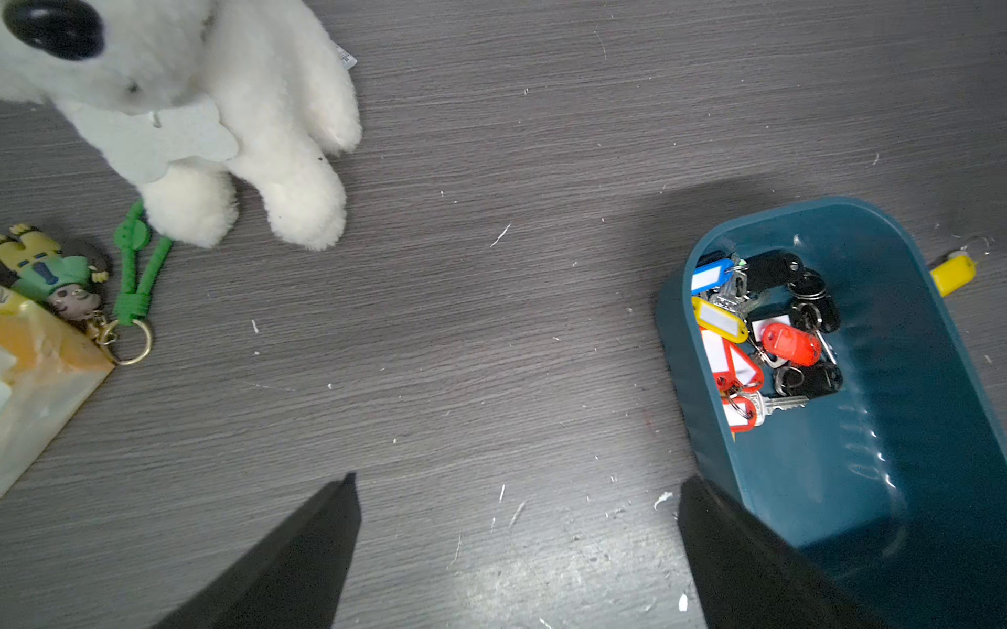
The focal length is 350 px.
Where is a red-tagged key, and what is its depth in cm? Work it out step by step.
Position in the image: (788, 344)
Edges: (763, 332), (820, 356)
Span in pixels = √((820 - 763)² + (356 - 332)²) = 62 px
Physical span ≈ 4.9 cm
Distance from the camera = focal length · physical span / span in pixels = 350 · 4.9 / 62 = 27.7 cm
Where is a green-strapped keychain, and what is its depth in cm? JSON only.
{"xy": [131, 308], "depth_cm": 24.1}
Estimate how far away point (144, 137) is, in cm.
17.4
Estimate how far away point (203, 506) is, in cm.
22.7
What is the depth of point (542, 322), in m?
0.265
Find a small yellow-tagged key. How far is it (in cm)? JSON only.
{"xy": [715, 317], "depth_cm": 25.7}
